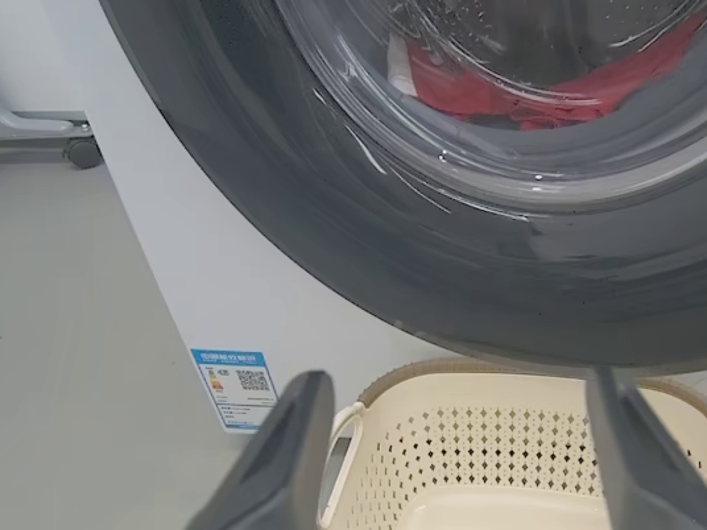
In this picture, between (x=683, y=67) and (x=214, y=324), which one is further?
(x=214, y=324)

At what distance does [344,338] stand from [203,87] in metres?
0.223

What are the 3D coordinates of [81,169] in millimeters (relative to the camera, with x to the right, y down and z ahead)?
(-484, -169, 1250)

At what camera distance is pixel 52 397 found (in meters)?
0.761

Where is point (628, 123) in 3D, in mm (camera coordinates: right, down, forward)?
(174, -91, 394)

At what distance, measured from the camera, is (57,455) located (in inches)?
27.13

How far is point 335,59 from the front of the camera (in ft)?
1.387

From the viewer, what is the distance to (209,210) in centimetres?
49.7

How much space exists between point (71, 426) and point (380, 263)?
46.9 centimetres

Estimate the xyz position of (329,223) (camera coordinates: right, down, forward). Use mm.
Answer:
(-15, -26, 428)

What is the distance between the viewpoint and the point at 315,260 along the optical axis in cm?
43.0

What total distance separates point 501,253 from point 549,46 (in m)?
0.143

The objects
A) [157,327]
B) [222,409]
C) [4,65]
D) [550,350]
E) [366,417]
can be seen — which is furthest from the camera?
[4,65]

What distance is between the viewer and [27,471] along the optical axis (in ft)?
2.222

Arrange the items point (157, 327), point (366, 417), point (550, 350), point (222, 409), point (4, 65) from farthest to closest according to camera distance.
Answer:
point (4, 65) → point (157, 327) → point (222, 409) → point (366, 417) → point (550, 350)

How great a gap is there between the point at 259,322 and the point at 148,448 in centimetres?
23.3

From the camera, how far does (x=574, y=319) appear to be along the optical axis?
360 millimetres

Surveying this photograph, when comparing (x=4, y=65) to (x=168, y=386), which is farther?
(x=4, y=65)

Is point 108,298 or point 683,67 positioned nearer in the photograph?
point 683,67

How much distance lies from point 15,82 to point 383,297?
115.5 cm

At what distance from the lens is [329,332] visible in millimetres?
536

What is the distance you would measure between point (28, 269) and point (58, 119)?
45.3 centimetres

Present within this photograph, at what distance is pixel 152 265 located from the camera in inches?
21.45
